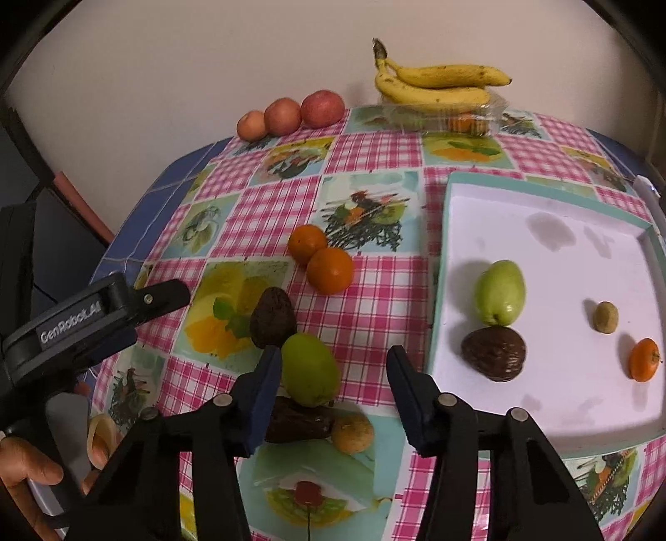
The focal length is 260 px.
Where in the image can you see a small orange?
[644, 360]

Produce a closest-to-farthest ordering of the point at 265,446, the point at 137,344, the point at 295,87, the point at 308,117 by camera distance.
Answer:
the point at 265,446
the point at 137,344
the point at 308,117
the point at 295,87

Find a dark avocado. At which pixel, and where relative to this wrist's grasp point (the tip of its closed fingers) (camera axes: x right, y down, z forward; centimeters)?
[273,318], offset (-4.4, -1.2, 5.6)

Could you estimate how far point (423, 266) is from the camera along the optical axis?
0.20m

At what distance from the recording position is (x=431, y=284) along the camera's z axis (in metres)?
0.19

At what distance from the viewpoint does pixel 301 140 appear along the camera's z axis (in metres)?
0.38

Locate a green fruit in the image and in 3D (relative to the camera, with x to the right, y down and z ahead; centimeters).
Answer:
(310, 371), at (-1.3, 5.2, 15.0)

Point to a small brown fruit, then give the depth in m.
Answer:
(352,433), 0.134 m

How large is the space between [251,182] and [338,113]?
7.79 inches

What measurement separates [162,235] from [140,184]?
0.63 meters

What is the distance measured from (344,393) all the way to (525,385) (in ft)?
0.42

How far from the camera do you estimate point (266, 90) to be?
1.357 feet

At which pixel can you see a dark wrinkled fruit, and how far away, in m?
[298, 425], 0.142 m

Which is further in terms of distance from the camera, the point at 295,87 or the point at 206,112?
the point at 206,112

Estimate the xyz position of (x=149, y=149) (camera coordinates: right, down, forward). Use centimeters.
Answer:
(-58.3, -43.6, 57.3)

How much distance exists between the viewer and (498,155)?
0.24m

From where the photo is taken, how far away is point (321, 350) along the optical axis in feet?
0.53

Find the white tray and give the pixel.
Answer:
(555, 291)

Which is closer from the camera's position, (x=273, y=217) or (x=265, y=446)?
(x=265, y=446)

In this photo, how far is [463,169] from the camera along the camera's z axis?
0.24 meters

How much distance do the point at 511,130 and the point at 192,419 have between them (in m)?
0.48

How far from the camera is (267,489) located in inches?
5.40

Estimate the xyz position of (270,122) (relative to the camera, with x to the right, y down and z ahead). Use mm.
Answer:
(-113, -301, 392)
